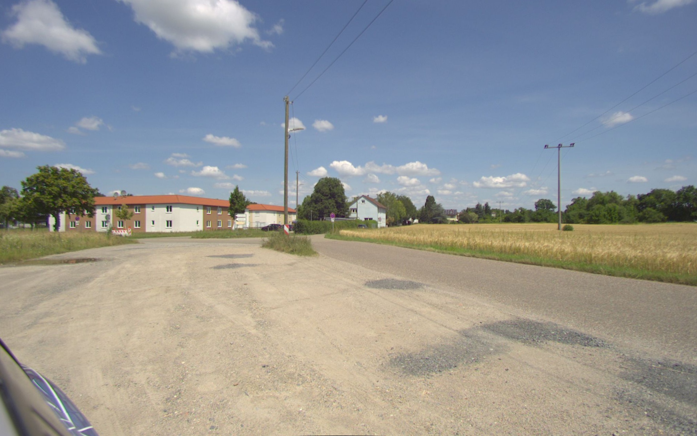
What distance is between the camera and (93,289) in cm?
866

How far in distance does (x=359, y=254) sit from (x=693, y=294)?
10.9 metres

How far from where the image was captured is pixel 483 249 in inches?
620

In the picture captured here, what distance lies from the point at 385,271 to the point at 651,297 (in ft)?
19.4

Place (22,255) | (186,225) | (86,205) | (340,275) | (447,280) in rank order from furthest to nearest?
(186,225) > (86,205) > (22,255) > (340,275) > (447,280)

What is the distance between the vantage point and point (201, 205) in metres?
75.3

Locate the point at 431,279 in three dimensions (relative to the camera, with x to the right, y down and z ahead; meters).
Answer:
(2.17, 1.51, 8.90)

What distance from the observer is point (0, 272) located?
12.7 metres

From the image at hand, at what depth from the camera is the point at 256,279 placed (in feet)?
32.6

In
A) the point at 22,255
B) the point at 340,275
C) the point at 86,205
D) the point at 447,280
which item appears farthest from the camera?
the point at 86,205

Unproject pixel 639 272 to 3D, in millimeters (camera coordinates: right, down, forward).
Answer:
(7038, 1293, 8609)

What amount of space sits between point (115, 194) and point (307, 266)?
252ft

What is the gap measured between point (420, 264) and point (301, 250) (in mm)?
6682

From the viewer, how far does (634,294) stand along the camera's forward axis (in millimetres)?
6649

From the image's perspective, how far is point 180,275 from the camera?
1057 cm

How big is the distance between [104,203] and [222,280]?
7898cm

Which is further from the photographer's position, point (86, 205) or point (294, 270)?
point (86, 205)

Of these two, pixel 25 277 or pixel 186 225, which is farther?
pixel 186 225

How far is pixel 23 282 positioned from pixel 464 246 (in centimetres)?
1603

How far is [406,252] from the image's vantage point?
631 inches

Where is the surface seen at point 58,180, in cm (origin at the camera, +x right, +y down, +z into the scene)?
(-3958, -494, 5031)

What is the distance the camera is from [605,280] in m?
8.01

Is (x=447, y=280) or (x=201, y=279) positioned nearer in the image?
(x=447, y=280)
